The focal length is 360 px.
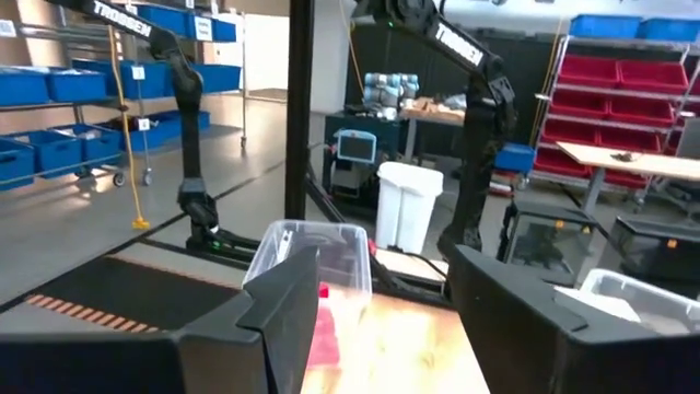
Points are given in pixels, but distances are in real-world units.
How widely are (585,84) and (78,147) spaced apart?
488.4cm

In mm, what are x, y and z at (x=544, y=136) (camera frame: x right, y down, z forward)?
(2127, -700, 3883)

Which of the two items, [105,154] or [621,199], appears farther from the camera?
[621,199]

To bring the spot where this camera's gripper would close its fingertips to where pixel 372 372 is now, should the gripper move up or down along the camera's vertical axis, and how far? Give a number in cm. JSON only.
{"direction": "down", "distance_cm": 25.8}

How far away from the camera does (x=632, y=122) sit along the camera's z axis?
141.09 inches

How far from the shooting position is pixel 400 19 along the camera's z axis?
1.520 ft

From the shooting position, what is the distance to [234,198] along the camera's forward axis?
3.223 m

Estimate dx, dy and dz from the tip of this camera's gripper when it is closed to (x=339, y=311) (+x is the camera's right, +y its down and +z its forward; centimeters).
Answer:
(-2.8, 13.9, 38.7)

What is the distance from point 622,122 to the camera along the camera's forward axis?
3.610m

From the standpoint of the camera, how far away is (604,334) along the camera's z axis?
0.191ft

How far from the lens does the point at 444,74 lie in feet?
12.420

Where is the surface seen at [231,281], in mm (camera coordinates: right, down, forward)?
(-721, 492, 2111)

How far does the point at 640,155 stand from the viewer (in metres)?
2.951

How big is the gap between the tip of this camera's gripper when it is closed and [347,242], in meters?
0.611

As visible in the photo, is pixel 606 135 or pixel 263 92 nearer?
pixel 606 135

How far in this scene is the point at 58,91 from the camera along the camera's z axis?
8.321 feet

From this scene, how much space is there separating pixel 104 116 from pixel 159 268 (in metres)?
1.979

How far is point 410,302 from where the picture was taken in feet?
2.430

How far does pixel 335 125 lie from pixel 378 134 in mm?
366

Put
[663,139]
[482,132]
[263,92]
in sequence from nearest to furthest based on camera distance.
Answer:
[482,132]
[663,139]
[263,92]

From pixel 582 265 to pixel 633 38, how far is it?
259.7cm

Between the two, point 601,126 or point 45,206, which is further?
point 601,126

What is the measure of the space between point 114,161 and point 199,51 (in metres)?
1.654

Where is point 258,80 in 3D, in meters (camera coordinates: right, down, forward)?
(-1.246, -1.594, 4.717)

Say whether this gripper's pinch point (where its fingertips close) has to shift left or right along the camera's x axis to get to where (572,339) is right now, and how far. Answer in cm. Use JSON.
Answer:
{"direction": "right", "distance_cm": 2.5}

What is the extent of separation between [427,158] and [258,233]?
1565mm

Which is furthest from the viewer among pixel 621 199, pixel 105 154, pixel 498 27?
pixel 498 27
